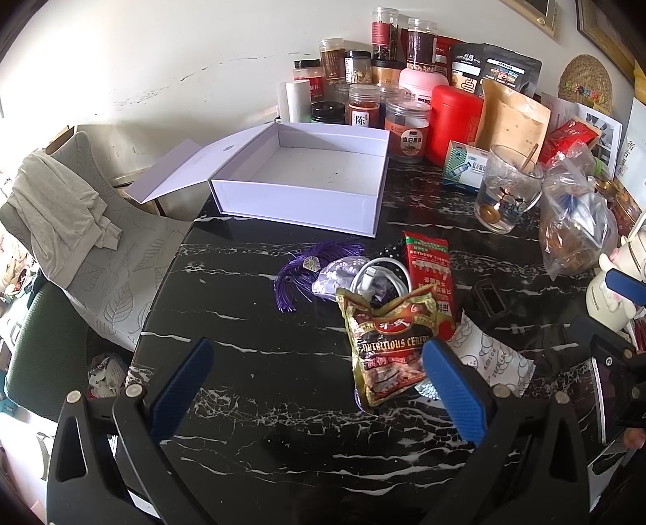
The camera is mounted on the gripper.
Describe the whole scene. A black marble-patterned table holds an open lavender box, a group of snack packets and a coiled white cable, with jars, pouches and a glass mug crowded towards the back by a white wall. A chair with a pale cloth draped over it stands to the left. Black gripper parts with blue pads reach in from the bottom and right edges.
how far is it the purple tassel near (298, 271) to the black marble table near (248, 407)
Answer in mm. ~151 millimetres.
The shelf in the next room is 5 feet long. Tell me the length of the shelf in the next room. The shelf in the next room is 5 feet long.
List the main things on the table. Lavender box, jars, snack packets, white cable, purple tassel, glass mug, plastic bag, pouches
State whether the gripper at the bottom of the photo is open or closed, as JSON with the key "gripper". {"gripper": "open"}
